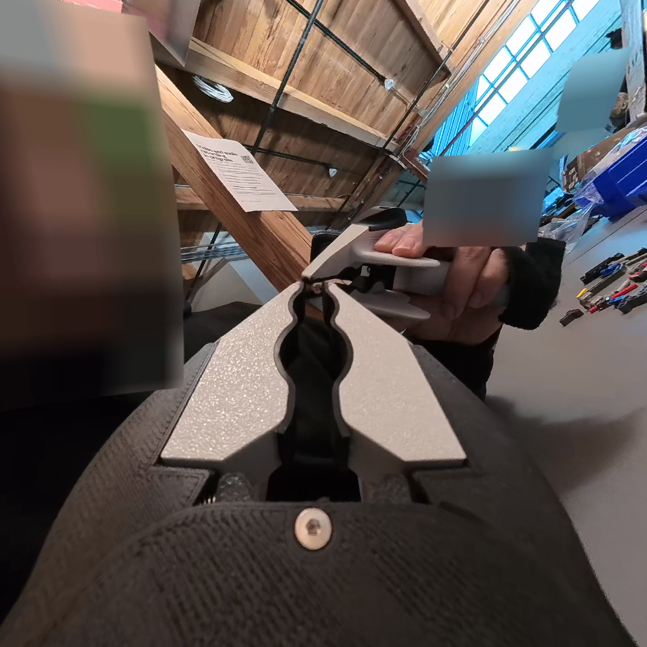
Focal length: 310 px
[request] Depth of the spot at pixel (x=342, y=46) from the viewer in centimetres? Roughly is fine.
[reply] 303
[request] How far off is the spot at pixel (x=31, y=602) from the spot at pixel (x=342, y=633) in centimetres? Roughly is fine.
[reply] 4
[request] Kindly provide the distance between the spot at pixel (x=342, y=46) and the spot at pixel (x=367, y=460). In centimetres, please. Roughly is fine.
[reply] 411
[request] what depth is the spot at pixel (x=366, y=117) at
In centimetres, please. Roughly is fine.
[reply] 433
